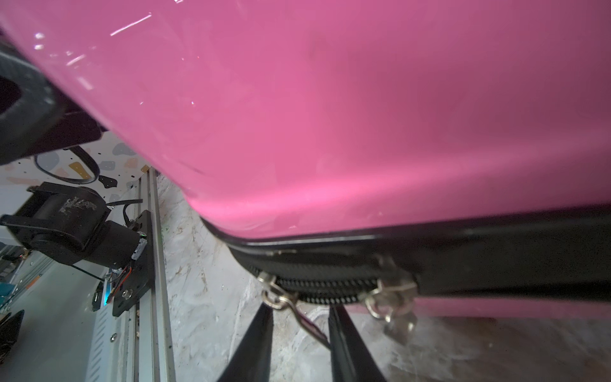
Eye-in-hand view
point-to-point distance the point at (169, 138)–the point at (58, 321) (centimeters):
58.5
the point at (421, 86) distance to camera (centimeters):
3.8
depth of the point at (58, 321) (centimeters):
39.3
